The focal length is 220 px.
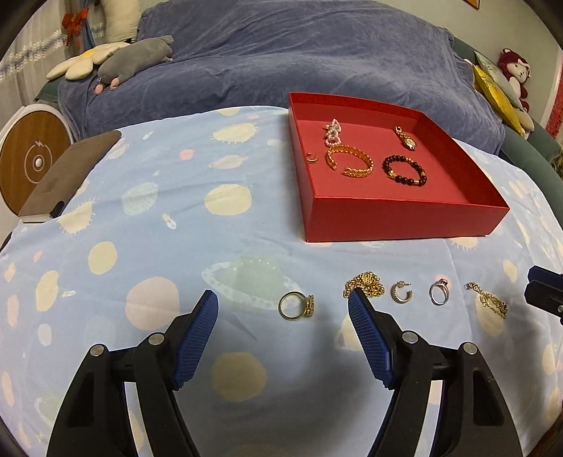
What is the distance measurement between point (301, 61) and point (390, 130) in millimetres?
598

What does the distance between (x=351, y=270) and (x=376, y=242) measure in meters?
0.039

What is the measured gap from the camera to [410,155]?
0.286 m

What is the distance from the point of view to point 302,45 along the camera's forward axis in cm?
81.5

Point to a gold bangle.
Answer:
[350, 163]

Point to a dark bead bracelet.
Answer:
(404, 169)

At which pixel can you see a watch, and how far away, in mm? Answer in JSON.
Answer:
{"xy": [406, 138], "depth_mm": 301}

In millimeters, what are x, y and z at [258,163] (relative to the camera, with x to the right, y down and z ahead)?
(-26, -74, 247)

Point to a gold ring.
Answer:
[296,305]

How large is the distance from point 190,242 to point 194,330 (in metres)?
0.107

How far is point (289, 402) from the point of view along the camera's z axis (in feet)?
0.345

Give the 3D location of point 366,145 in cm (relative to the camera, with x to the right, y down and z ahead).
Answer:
(12.0, -11.9, 29.0)

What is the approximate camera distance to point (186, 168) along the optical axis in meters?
0.239

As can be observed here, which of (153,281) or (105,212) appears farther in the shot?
(105,212)

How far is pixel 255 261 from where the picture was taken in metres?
0.169

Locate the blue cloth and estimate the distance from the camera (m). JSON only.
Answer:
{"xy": [174, 247], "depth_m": 0.173}

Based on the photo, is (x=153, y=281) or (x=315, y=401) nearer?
(x=315, y=401)

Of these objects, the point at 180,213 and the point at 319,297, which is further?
the point at 180,213

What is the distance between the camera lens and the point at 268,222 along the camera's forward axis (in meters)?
0.193

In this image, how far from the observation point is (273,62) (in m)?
0.674

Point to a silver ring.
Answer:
(439, 291)

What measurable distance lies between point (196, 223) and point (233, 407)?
0.490 feet

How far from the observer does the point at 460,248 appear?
0.595ft
